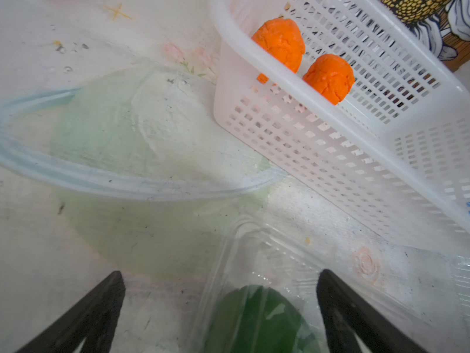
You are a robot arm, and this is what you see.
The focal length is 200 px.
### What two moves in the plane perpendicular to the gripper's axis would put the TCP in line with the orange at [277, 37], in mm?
right 57 / up 111

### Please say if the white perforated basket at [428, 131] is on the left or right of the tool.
right

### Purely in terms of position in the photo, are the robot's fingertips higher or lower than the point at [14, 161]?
lower

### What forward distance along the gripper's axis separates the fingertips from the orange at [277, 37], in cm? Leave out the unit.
18.1

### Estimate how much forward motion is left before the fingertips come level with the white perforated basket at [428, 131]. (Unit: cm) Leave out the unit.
21.4

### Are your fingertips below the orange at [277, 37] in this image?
yes

